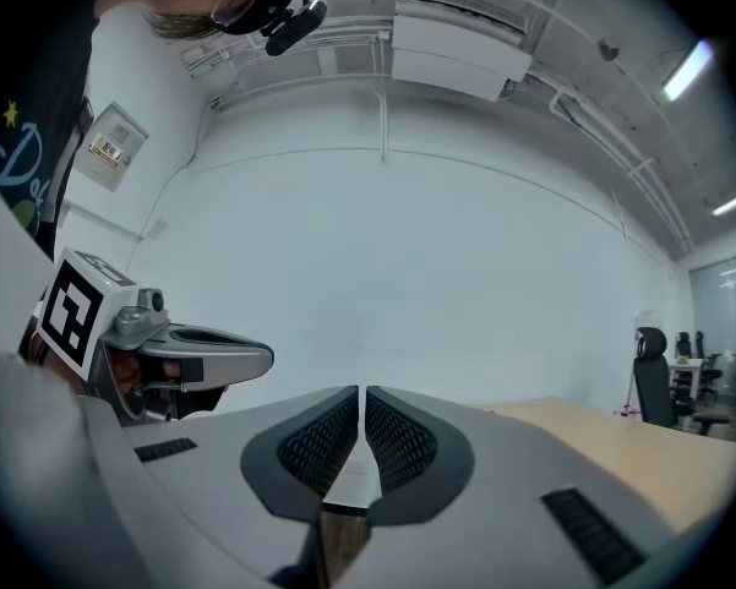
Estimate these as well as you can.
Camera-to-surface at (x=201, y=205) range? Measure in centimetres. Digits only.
93.0

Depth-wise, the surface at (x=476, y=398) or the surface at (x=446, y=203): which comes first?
surface at (x=476, y=398)

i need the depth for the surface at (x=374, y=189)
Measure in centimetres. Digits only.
89.2

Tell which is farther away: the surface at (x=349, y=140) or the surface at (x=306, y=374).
surface at (x=349, y=140)

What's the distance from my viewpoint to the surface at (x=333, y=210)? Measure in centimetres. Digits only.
88.2

